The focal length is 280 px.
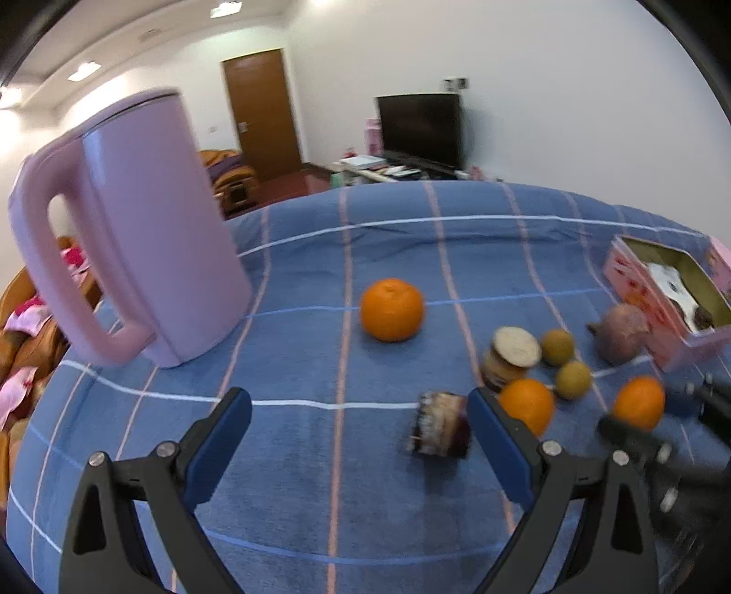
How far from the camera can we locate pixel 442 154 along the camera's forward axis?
1337 millimetres

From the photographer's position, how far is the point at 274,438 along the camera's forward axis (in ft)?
0.49

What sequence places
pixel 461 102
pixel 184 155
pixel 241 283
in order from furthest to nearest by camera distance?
1. pixel 461 102
2. pixel 241 283
3. pixel 184 155

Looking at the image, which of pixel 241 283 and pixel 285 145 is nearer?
pixel 241 283

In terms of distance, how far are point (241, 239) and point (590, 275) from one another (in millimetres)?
391

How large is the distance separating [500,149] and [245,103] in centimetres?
349.3

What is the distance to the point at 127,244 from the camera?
0.446 feet

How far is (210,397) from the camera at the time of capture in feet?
0.57

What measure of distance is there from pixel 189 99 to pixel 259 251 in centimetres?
404.6

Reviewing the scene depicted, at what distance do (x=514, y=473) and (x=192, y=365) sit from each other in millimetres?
231

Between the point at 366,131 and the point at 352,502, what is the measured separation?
240.0 cm

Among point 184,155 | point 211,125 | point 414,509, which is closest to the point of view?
point 414,509

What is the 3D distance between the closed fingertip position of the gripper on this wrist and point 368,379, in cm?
4.5

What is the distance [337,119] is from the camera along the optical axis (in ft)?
8.06

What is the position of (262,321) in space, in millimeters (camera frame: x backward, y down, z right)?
(-230, 8, -81)

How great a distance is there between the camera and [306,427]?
0.15 meters

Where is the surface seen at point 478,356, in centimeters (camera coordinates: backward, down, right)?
(-17.9, 3.0, 8.4)

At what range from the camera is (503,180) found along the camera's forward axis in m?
1.21

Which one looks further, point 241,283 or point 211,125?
point 211,125

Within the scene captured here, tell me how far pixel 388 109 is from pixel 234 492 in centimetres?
201.6

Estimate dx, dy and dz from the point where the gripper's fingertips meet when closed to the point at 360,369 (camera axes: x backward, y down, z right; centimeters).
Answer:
(-5.1, 0.2, 0.3)

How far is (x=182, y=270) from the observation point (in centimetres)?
17.7

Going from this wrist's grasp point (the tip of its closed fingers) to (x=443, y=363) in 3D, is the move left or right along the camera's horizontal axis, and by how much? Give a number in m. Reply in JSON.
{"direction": "right", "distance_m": 0.058}

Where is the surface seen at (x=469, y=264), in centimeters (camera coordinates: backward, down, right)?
(-24.3, -4.5, 10.5)

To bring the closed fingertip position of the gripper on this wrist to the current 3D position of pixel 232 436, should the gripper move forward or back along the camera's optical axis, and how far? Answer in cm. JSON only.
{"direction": "back", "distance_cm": 4.2}

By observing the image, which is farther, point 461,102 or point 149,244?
point 461,102

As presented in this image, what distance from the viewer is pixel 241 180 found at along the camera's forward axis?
8.426 ft
